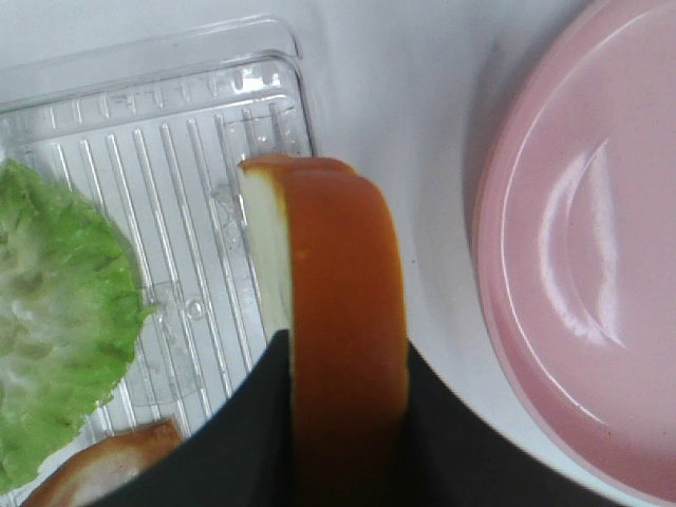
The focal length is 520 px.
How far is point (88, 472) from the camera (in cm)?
21.8
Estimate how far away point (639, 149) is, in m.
0.203
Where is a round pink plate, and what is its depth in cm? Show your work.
Location: (576, 217)
Opposite edges: (574, 23), (574, 456)
Span in the image = 456 - 23 = 433 px
Physical span ≈ 15.8 cm
Depth = focal length × physical span / span in the image = 520 × 15.8 / 433 = 19.0 cm
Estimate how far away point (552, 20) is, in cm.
20.2
